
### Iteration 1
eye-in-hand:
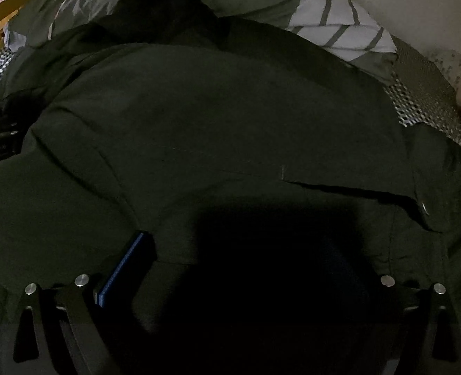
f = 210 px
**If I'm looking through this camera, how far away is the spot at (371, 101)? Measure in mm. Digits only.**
142

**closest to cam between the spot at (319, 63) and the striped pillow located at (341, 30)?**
spot at (319, 63)

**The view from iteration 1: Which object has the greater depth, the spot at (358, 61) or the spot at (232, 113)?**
spot at (358, 61)


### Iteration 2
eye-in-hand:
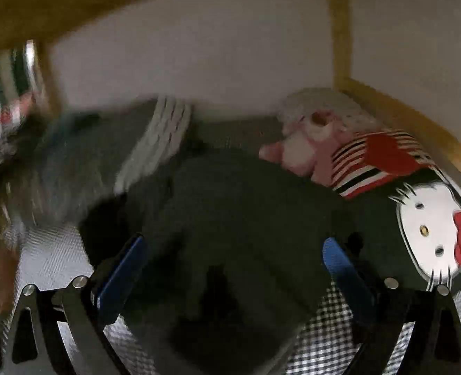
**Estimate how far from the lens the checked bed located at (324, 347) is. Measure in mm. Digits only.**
294

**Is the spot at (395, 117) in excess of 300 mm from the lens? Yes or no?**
yes

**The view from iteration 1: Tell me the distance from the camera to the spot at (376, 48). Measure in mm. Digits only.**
230

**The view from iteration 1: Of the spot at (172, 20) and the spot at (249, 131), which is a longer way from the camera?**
spot at (172, 20)

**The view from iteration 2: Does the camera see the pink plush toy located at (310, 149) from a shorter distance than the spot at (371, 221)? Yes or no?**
no

